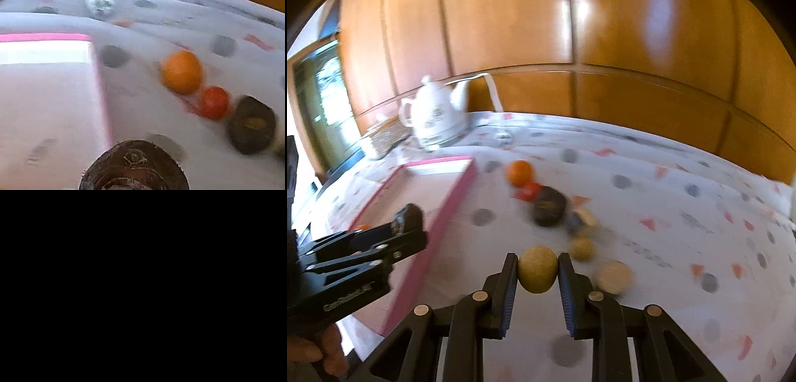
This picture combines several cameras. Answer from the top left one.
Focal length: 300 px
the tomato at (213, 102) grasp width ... 2.9 centimetres.
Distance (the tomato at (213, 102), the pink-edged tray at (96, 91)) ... 10.3 centimetres.
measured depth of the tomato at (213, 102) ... 25.6 centimetres.
